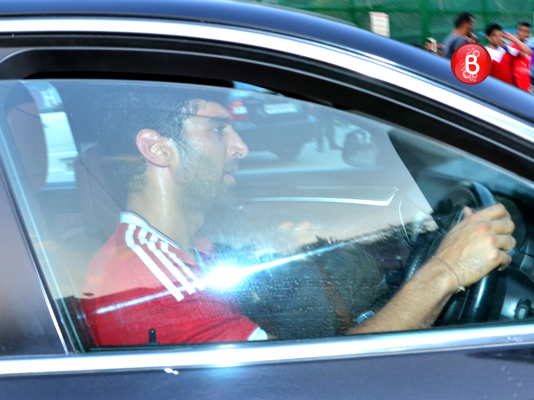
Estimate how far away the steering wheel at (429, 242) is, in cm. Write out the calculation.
Edge pixels: (477, 182), (437, 325)
Physical size ≈ 33.8 cm
Apparent size = √((477 − 437)² + (325 − 182)²) = 148 px
Focal length ≈ 540 px
Distance from the camera = focal length × physical size / apparent size = 540 × 33.8 / 148 = 123.3 cm
